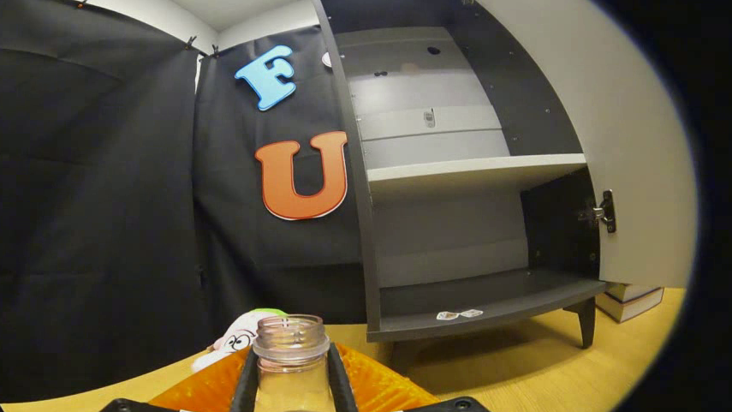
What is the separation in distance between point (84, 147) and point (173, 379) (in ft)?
2.532

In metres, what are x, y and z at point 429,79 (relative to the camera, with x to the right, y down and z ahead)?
(0.175, -0.355, 0.610)

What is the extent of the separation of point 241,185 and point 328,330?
1.840 ft

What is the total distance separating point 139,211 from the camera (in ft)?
1.990

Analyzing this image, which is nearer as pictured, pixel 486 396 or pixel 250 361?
pixel 250 361

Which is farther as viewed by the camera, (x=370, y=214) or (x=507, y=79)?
(x=507, y=79)

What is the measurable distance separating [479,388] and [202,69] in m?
1.460

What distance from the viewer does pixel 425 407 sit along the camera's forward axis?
63mm

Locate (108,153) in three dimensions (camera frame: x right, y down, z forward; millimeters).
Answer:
(-750, -205, 537)

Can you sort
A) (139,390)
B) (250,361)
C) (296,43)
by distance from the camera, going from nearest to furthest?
(250,361)
(139,390)
(296,43)

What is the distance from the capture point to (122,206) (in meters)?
0.562

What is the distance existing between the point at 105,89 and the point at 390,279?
1.066m

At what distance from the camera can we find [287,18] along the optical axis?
1.411 metres

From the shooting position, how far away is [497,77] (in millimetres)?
505

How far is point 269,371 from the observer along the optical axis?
9.5 centimetres

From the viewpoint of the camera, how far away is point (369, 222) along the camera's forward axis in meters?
0.297

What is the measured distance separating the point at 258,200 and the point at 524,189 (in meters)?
0.717

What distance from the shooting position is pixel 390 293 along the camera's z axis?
1.567 ft

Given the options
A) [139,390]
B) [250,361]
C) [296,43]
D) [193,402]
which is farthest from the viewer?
[296,43]

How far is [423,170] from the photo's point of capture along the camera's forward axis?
0.296 metres

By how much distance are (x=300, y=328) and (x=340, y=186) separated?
2.137 ft

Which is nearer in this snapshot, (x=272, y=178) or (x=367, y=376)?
(x=367, y=376)

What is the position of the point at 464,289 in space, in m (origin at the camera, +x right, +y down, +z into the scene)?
(0.175, 0.153, 0.430)
